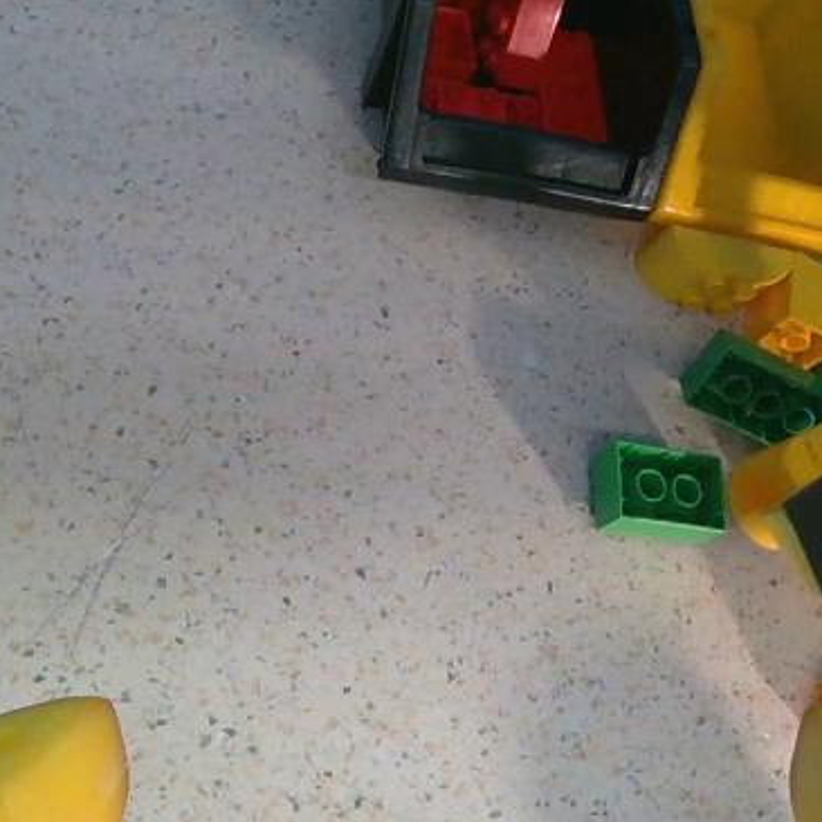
Operator: Does the small green brick @ (652, 490) lie within pixel columns width / 2 to width? Format: JSON
Robot: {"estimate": "yes"}
Operator: To set a cup down right next to the small green brick @ (652, 490), which side of the image should it go on, right or left? Format: JSON
Robot: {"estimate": "right"}
